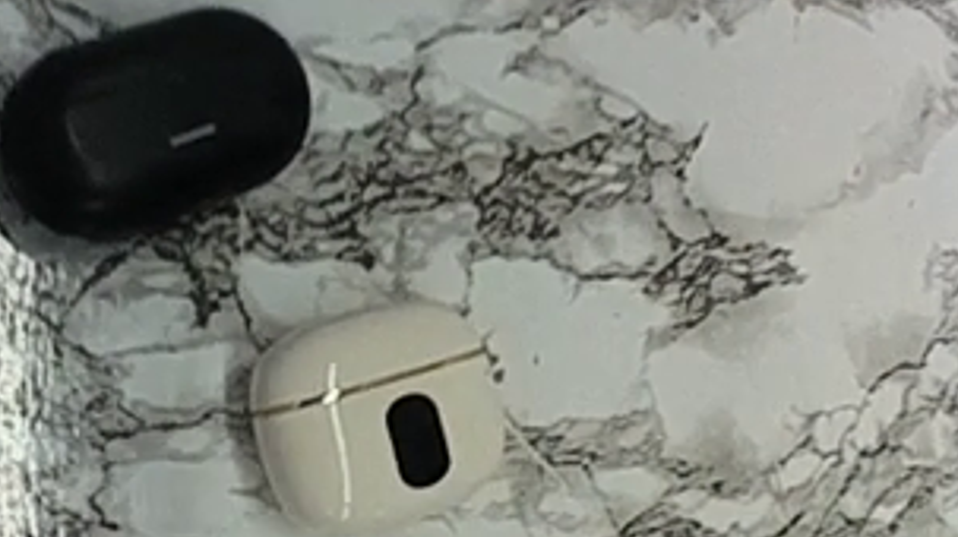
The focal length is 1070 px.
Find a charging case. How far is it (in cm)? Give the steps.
Pixel: (374, 402)
Opposite edges: (353, 317), (401, 523)
Size in pixels = sqrt((401 - 353)**2 + (523 - 317)**2) = 212 px
Actual size ~ 4.2 cm
Distance from the camera = focal length * actual size / size in pixels = 1070 * 4.2 / 212 = 21.2 cm
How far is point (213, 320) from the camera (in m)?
0.216
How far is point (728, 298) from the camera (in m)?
0.292
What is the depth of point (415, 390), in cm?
20.8
